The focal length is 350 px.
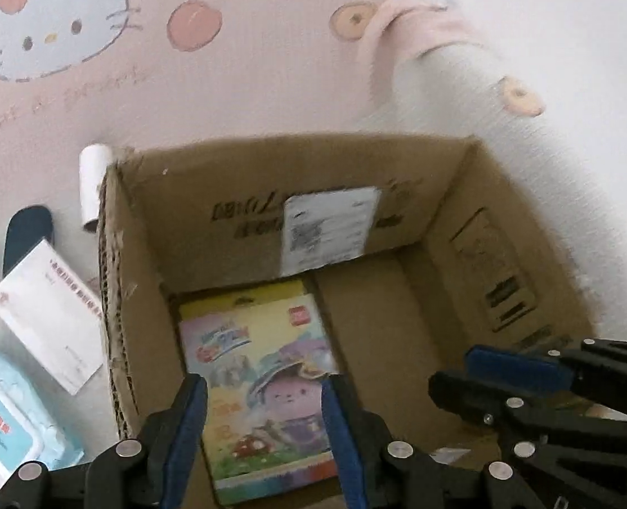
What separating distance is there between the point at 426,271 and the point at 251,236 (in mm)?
205

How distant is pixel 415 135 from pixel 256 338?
0.716ft

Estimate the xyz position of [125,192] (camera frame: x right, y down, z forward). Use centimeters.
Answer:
(-10.6, -3.9, 17.5)

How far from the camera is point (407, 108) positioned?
0.395 meters

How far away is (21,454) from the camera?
171 millimetres

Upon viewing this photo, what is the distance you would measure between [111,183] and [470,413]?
0.673 feet

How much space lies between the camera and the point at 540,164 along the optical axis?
0.274 metres

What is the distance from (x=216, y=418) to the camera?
0.829 ft

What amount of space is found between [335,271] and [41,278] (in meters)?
0.314

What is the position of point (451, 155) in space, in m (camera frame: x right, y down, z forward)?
(0.121, -0.088, 0.279)

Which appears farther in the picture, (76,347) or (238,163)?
(76,347)

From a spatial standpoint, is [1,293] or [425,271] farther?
[425,271]

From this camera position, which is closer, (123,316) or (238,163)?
(123,316)

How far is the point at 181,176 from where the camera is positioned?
0.193 meters

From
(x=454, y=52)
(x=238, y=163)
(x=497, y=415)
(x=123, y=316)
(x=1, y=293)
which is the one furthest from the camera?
(x=454, y=52)

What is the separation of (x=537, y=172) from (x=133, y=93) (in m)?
0.448

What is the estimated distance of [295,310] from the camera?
323 millimetres

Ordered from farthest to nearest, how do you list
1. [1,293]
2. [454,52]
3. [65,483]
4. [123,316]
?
[454,52] → [1,293] → [123,316] → [65,483]

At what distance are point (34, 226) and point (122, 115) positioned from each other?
17.2 centimetres

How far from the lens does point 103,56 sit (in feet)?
0.980

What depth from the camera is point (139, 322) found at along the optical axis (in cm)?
15.1

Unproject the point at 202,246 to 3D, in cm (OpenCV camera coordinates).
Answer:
(-7.8, -0.7, 23.8)

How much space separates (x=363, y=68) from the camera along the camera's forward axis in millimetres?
413
